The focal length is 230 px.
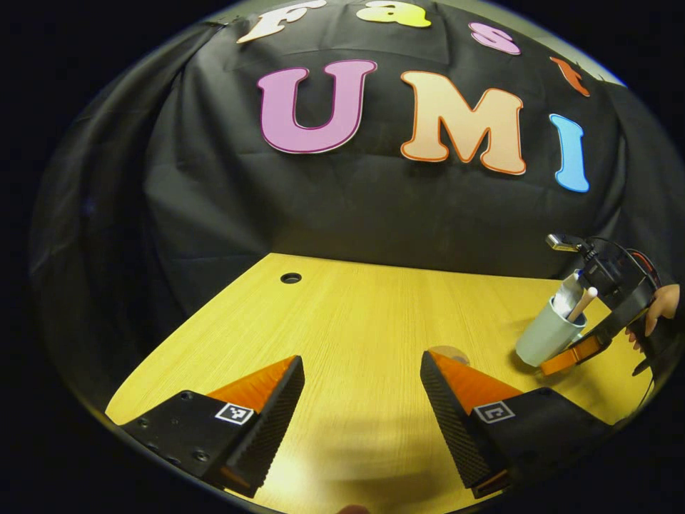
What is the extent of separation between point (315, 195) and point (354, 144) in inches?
6.69

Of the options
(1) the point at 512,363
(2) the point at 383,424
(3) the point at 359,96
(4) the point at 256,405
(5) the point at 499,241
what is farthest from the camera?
(5) the point at 499,241

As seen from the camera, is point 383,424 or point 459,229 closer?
point 383,424

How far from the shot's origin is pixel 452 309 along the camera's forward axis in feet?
1.48

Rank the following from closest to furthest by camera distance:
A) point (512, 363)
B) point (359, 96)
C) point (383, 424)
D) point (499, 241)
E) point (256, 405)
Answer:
point (256, 405) < point (383, 424) < point (512, 363) < point (359, 96) < point (499, 241)

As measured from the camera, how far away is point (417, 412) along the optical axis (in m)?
0.22

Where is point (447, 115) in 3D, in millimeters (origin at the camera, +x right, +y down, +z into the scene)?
(235, -380, 394)

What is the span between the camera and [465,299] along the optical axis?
0.48 metres

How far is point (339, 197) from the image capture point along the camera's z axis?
541mm

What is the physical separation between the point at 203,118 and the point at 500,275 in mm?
1030

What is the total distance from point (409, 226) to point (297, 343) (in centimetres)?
41.0

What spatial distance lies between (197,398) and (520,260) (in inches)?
31.04

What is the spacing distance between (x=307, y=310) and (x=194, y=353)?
0.24 meters

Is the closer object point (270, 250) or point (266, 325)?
point (266, 325)

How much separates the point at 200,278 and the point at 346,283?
0.46 metres

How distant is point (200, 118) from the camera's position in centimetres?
41.8

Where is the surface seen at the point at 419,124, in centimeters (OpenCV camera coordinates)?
(16.8, -34.6, 41.8)

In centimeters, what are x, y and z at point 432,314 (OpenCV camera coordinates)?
(18.6, 13.7, 43.5)

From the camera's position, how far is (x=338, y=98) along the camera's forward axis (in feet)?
1.31

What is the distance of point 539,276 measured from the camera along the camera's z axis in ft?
1.85

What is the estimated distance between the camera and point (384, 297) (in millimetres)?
496

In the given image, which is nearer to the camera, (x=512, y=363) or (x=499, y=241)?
(x=512, y=363)

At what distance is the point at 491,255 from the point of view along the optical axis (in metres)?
0.56
